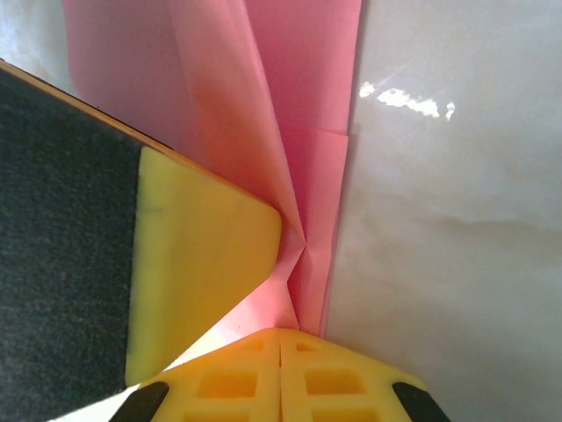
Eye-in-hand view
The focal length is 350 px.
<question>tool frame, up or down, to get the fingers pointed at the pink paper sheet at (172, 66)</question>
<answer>For pointing at the pink paper sheet at (172, 66), the required vertical shift in the gripper's frame is up.</answer>
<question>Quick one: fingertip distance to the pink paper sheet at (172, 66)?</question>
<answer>The pink paper sheet at (172, 66) is located 7.8 cm from the end effector's fingertips.</answer>
